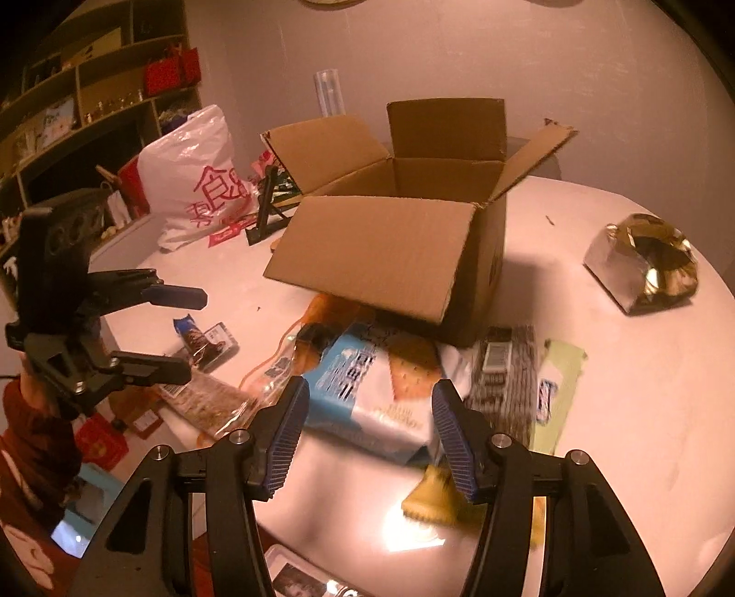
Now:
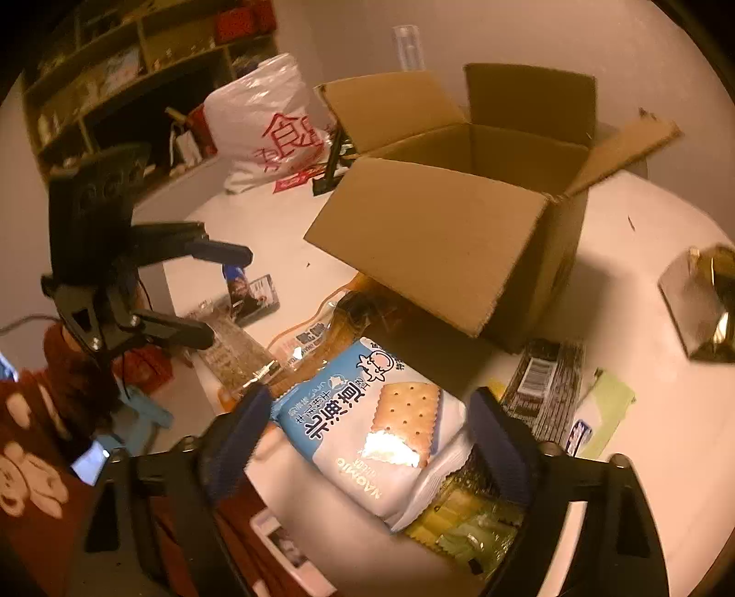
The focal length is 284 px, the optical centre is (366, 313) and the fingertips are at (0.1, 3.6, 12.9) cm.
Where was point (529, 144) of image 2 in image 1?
[449, 167]
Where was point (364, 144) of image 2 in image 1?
[308, 185]
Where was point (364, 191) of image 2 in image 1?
[318, 224]
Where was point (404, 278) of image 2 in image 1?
[368, 290]
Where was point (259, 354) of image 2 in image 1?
[233, 394]
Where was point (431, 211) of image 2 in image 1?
[380, 232]
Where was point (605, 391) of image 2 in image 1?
[557, 355]
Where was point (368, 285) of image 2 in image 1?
[321, 316]
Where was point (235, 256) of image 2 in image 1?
[191, 300]
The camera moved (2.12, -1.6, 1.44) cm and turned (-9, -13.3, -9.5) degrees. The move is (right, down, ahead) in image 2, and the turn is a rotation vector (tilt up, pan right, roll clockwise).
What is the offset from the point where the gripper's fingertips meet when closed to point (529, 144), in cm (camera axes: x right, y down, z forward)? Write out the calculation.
In image 1: (449, 167)
Lens distortion: too large to triangulate
Estimated depth ≈ 19.7 cm
Right of the camera ≈ 15.1 cm
Down from the camera ≈ -15.7 cm
From the fingertips = (right, down, depth) − fingertips = (15.1, -15.7, 19.7) − (0.1, 3.6, 12.9) = (15.0, -19.3, 6.8) cm
Between the fingers? no
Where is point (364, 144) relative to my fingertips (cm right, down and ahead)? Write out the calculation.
In image 1: (308, 185)
Lens distortion: too large to triangulate
Estimated depth ≈ 18.0 cm
Right of the camera ≈ -0.1 cm
Down from the camera ≈ -12.3 cm
From the fingertips = (right, down, depth) − fingertips = (-0.1, -12.3, 18.0) − (0.1, 3.6, 12.9) = (-0.2, -15.9, 5.1) cm
Between the fingers? no
